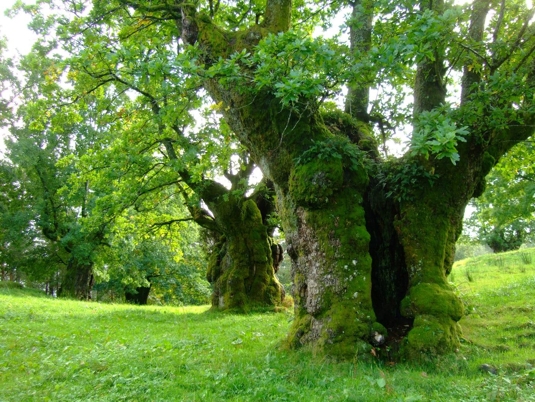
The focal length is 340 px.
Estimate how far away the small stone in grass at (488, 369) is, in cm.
431.8
